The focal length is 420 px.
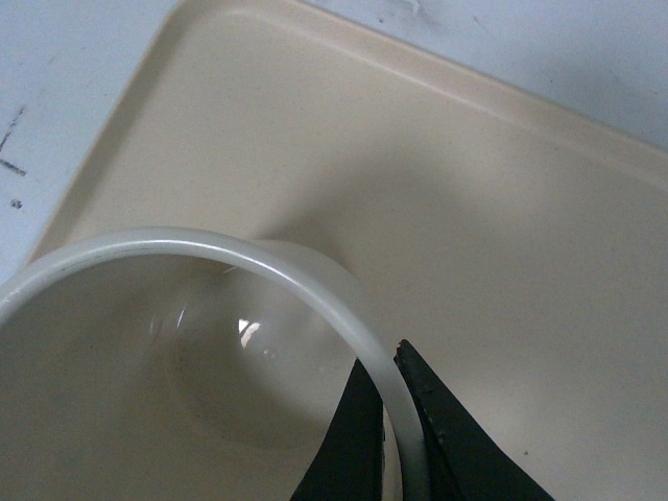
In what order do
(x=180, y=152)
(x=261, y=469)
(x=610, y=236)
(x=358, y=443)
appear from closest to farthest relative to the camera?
(x=358, y=443) → (x=261, y=469) → (x=610, y=236) → (x=180, y=152)

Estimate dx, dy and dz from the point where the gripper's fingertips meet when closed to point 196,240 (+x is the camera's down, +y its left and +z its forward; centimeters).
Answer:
(-2.5, 3.2, -2.8)

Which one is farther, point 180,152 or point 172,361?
point 180,152

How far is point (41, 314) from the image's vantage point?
0.271 feet

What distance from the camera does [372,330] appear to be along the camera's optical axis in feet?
0.250

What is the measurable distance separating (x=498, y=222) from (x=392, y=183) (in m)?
0.048

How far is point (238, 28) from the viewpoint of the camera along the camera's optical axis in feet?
0.655

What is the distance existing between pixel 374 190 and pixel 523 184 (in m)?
0.064

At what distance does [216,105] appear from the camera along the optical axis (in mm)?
195

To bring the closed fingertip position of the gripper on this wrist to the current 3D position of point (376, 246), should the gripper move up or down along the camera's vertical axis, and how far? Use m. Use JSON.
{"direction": "up", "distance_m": 0.026}

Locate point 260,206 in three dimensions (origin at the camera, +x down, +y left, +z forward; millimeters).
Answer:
(-22, 33, 187)

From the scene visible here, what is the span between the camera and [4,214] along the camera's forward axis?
0.646 ft

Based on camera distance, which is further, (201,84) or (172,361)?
(201,84)

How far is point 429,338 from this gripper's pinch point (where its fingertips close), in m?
0.080

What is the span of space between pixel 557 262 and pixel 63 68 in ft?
0.822

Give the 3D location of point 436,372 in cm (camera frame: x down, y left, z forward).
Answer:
(4.8, -4.2, 17.1)

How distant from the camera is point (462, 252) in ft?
0.579

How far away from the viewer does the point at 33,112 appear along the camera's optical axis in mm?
203

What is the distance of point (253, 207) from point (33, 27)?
151mm

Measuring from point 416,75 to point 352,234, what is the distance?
7.9 centimetres

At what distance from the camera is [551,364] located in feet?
0.551

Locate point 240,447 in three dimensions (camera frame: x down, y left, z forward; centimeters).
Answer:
(7.1, 3.5, 15.3)

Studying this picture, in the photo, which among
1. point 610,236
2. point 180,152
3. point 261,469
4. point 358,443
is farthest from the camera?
point 180,152

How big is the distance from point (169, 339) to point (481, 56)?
0.182m

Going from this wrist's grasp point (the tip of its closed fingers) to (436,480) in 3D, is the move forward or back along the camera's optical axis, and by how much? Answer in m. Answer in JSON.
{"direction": "back", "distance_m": 0.033}

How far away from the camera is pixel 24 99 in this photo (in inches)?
8.05

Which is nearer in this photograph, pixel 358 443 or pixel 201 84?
pixel 358 443
